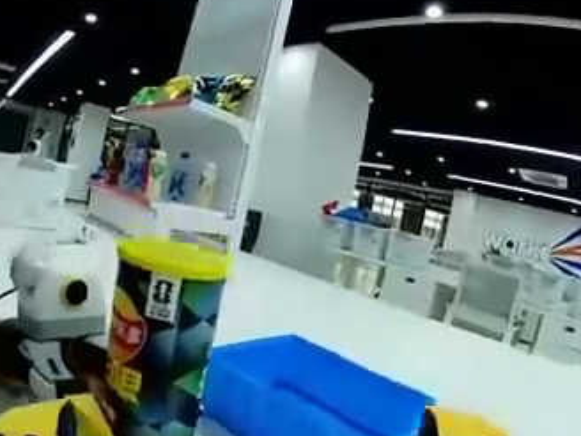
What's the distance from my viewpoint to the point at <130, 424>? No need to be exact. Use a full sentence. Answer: Measured from the camera, the point at <130, 424> is 177 millimeters away.
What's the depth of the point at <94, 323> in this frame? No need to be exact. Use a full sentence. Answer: The point at <94, 323> is at a depth of 284 millimeters.
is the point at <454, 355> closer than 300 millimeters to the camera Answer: No
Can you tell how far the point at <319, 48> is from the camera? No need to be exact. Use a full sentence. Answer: In camera coordinates, the point at <319, 48> has a depth of 3213 millimeters.
